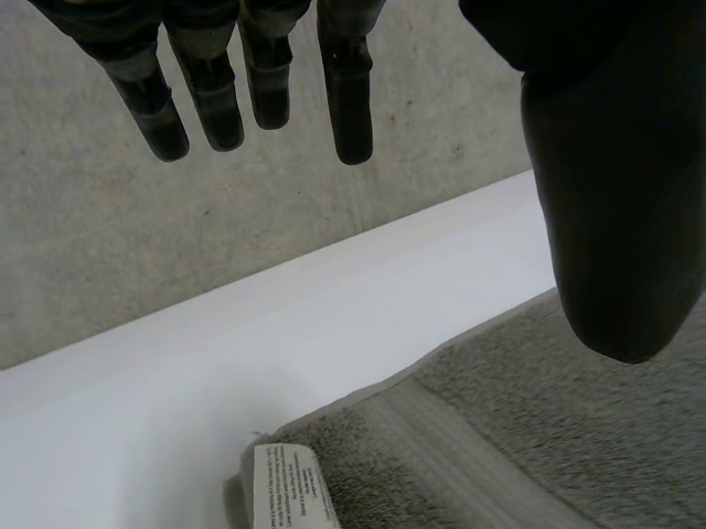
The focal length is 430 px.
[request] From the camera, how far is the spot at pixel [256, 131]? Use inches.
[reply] Close to 22.3 inches.
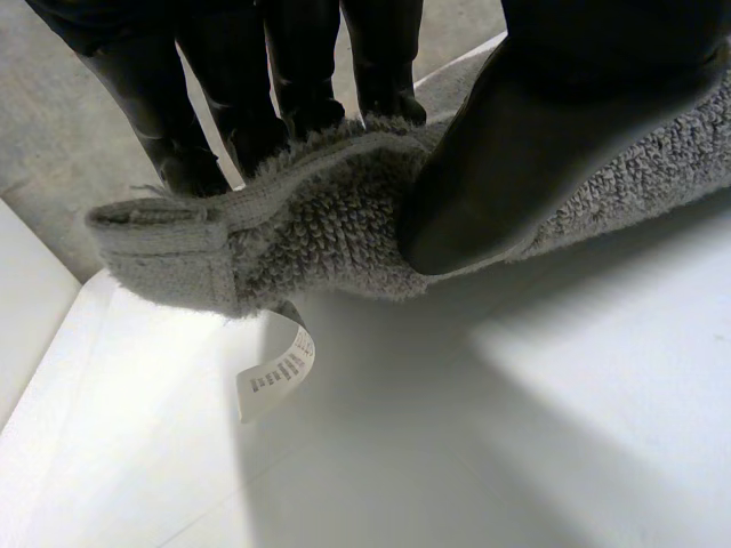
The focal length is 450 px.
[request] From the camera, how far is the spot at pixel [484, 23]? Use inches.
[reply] Close to 27.5 inches.
